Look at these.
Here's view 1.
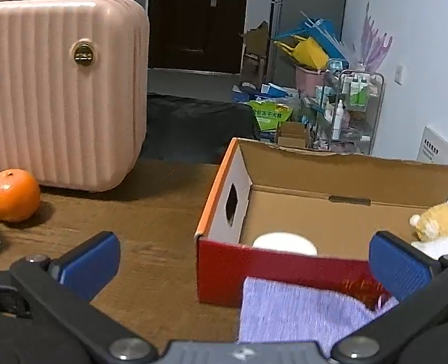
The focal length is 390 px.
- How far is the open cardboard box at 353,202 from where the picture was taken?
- 504 millimetres
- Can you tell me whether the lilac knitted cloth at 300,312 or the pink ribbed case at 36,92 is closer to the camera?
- the lilac knitted cloth
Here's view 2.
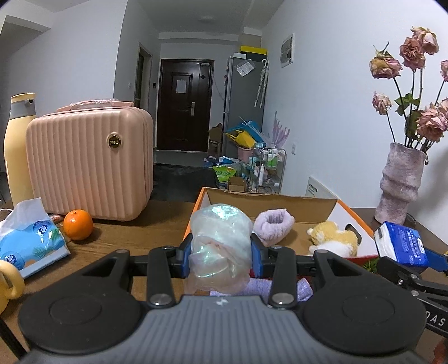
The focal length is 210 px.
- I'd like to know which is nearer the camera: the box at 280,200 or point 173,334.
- point 173,334
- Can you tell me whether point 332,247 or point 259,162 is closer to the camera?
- point 332,247
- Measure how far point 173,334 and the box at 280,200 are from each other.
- 442 millimetres
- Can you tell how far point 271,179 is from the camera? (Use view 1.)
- 513 millimetres
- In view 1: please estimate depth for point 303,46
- 2488 millimetres
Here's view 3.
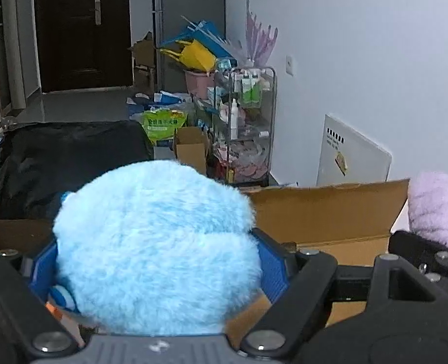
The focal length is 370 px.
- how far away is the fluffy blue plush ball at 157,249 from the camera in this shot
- 117 millimetres
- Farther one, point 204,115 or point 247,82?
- point 204,115
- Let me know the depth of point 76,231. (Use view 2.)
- 312 millimetres
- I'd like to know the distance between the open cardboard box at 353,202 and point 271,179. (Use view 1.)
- 115 millimetres
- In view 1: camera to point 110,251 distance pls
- 132 millimetres
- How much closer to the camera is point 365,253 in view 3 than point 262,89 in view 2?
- 2356 millimetres
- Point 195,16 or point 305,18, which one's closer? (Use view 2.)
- point 305,18
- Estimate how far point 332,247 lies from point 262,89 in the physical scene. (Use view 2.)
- 2856 millimetres
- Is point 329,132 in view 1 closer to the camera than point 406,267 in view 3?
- no
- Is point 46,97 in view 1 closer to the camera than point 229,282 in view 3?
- no
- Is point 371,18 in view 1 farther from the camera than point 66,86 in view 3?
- no
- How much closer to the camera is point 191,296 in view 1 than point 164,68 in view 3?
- 2352 millimetres
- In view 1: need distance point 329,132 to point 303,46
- 754 millimetres
